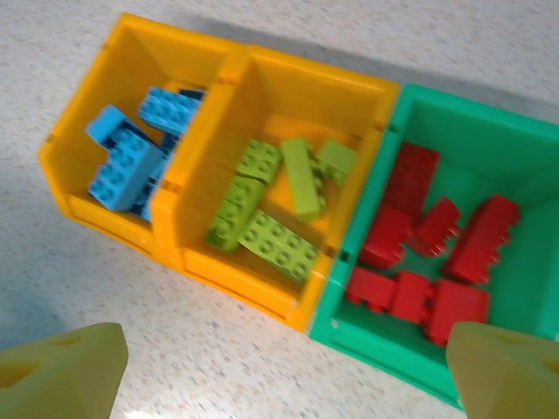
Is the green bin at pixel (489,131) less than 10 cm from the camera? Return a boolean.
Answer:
False
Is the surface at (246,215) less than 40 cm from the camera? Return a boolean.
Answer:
True
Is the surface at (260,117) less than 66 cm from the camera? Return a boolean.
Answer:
True
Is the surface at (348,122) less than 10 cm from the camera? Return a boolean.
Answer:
False
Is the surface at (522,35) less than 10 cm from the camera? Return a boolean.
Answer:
False
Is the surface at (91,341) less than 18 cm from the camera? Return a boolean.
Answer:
True
